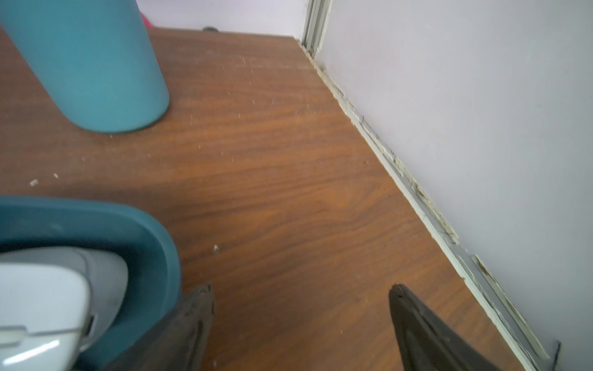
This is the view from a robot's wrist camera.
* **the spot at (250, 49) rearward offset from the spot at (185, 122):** 138 mm.
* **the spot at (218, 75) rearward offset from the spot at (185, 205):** 124 mm.
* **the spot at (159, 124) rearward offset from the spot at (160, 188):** 41 mm.
